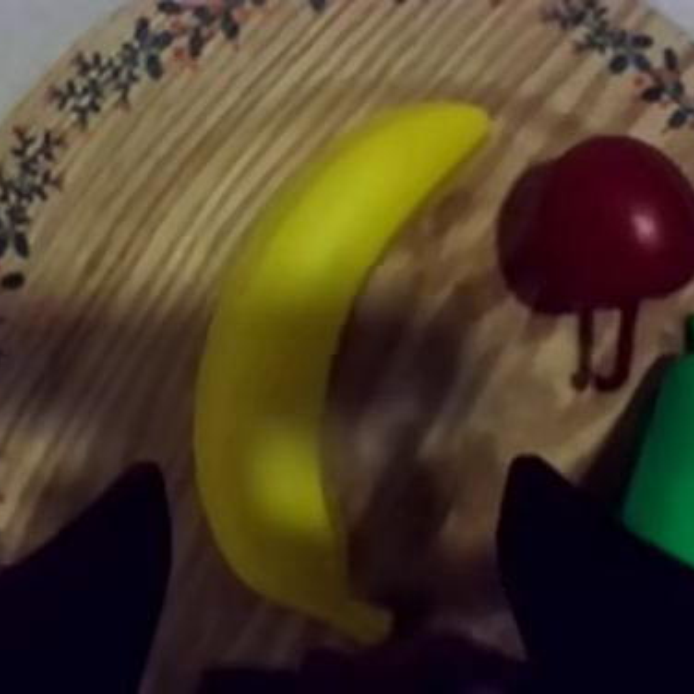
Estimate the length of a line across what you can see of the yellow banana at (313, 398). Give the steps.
Physical size ≈ 13.8 cm
Edge pixels: (274, 598), (369, 120)
Size in pixels = √((369 − 274)² + (598 − 120)²) = 487 px
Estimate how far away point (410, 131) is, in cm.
18.7
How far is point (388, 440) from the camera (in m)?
0.216
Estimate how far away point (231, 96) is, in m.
0.208
